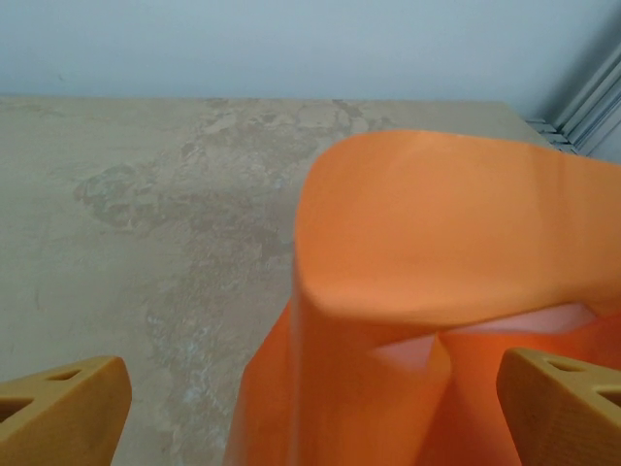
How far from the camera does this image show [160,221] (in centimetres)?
31.3

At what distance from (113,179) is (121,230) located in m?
0.061

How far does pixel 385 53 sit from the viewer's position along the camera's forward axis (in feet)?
1.713

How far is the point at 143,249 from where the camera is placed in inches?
11.48

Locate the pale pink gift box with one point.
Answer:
(545, 320)

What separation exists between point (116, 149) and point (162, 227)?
0.107 meters

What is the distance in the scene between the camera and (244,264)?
1.000ft

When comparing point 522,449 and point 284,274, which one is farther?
point 284,274

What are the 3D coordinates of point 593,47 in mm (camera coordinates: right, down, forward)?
(493, -315, 644)

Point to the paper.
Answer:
(437, 233)

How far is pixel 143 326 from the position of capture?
252 millimetres

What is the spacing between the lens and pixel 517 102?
69.6 centimetres

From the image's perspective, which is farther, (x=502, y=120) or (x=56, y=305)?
(x=502, y=120)

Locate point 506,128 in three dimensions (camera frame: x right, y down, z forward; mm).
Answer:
(318, -161, 595)

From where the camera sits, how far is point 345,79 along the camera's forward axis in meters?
0.533

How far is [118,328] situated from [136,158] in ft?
0.572

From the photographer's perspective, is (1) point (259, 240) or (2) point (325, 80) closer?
(1) point (259, 240)

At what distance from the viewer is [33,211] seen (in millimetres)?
290

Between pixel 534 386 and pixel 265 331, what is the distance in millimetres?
210
